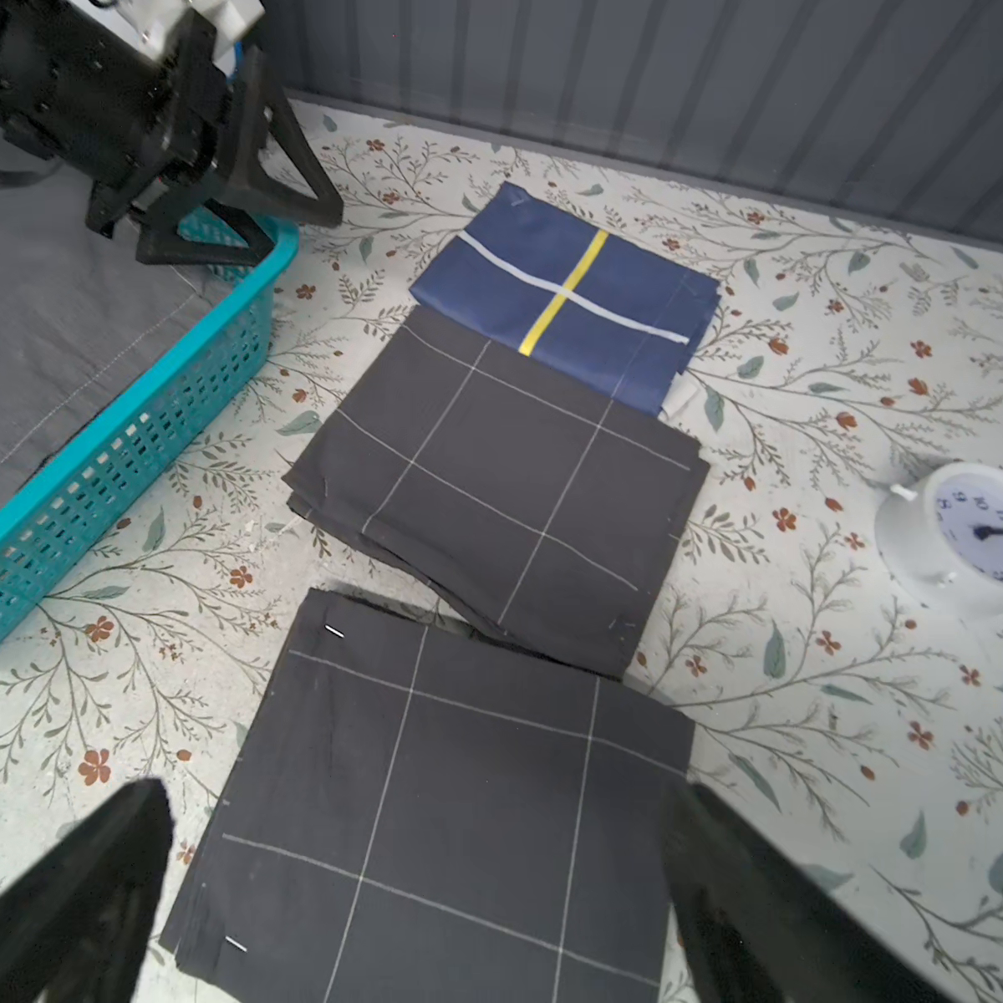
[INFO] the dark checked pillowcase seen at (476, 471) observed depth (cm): 38
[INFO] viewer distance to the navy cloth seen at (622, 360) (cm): 41
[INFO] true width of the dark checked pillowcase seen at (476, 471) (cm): 24
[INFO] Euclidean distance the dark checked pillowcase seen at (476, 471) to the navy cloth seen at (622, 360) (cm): 14
